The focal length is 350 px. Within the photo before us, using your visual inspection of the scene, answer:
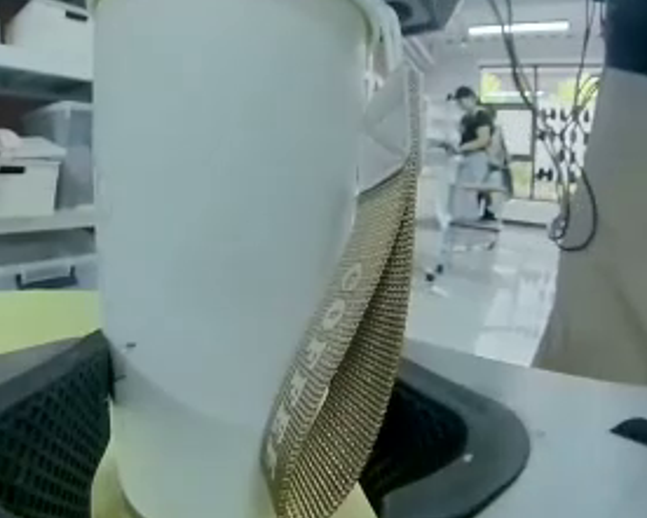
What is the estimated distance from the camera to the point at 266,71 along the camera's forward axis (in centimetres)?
6.0

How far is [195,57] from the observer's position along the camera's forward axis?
2.18 inches

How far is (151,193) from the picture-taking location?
0.212ft

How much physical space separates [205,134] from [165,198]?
15mm

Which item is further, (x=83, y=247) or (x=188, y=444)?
(x=83, y=247)

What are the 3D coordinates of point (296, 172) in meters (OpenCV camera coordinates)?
(-0.005, -0.017, 0.069)

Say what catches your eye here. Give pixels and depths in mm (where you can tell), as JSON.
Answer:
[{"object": "white bottle", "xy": [223, 151], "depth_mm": 63}, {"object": "tan woven strap", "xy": [352, 343]}]

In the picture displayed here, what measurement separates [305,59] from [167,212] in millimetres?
41

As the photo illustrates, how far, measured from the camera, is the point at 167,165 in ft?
0.205

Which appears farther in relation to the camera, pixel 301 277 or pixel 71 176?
pixel 71 176

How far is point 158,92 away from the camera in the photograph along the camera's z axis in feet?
0.189

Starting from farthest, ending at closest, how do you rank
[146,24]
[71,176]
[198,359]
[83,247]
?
[83,247] > [71,176] > [198,359] > [146,24]

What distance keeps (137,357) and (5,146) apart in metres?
0.857

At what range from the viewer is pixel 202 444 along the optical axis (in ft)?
0.281

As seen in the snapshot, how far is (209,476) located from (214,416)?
0.024 meters

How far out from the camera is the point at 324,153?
0.072 m

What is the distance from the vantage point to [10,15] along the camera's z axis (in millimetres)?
822

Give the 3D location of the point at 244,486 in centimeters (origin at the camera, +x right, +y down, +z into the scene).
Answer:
(-1.8, 6.3, 9.4)
